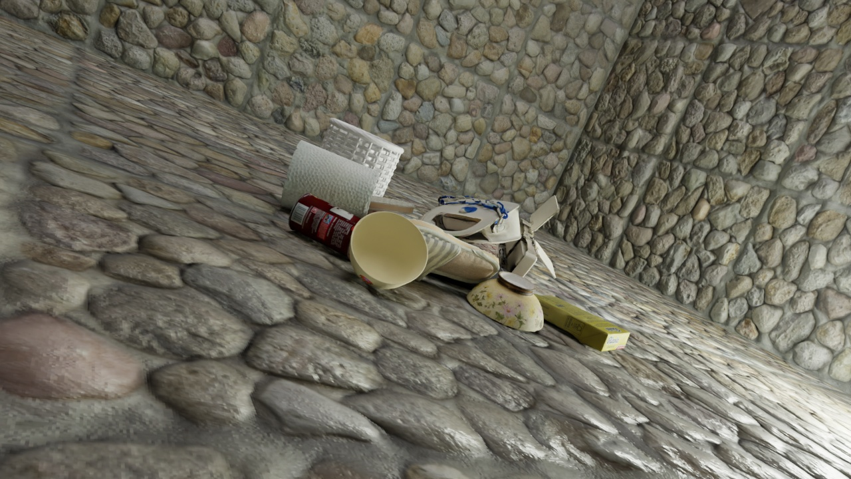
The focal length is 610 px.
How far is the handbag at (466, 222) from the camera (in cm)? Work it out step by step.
Opposite edges: (422, 216), (521, 227)
True size ≈ 20.9 cm
Size in pixels = √((521 − 422)² + (227 − 216)²) = 100 px
Distance from the camera = focal length × true size ÷ size in pixels = 610 × 20.9 ÷ 100 = 127.5 cm
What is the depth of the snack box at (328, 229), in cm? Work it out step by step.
Opposite edges: (291, 208), (350, 236)
True size ≈ 10.8 cm
Size in pixels = √((350 − 291)² + (236 − 208)²) = 65 px
Distance from the camera = focal length × true size ÷ size in pixels = 610 × 10.8 ÷ 65 = 101.4 cm
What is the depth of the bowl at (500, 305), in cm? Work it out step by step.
Opposite edges: (469, 291), (542, 328)
True size ≈ 14.4 cm
Size in pixels = √((542 − 469)² + (328 − 291)²) = 82 px
Distance from the camera = focal length × true size ÷ size in pixels = 610 × 14.4 ÷ 82 = 107.1 cm
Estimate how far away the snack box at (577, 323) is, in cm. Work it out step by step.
Opposite edges: (536, 295), (628, 338)
True size ≈ 20.1 cm
Size in pixels = √((628 − 536)² + (338 − 295)²) = 102 px
Distance from the camera = focal length × true size ÷ size in pixels = 610 × 20.1 ÷ 102 = 120.2 cm
